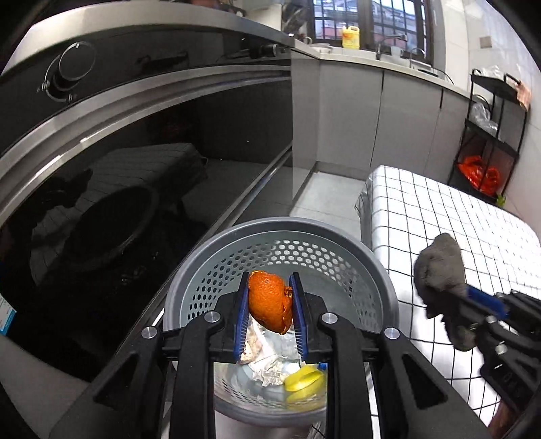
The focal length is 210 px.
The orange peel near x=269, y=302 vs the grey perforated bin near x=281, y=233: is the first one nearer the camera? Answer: Yes
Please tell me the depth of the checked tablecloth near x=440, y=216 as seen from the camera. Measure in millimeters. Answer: It's roughly 327 mm from the lens.
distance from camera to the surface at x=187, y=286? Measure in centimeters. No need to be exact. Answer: Maybe 24 cm.
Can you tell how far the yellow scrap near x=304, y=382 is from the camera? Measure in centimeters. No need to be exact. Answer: Close to 29 cm.
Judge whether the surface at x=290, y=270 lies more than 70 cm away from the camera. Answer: No
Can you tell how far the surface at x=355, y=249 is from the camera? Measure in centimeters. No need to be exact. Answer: That's 26 cm.
